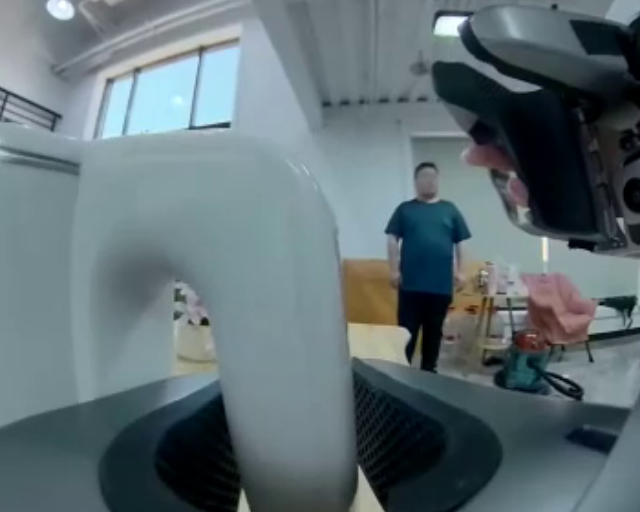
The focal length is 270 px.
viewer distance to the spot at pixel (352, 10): 6 feet
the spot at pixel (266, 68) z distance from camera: 12 feet
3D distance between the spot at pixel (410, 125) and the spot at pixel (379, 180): 3 feet
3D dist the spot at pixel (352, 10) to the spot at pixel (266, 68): 7 feet
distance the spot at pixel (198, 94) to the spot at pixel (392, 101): 10 feet
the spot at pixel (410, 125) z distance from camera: 11 feet
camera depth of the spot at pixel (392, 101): 11 feet
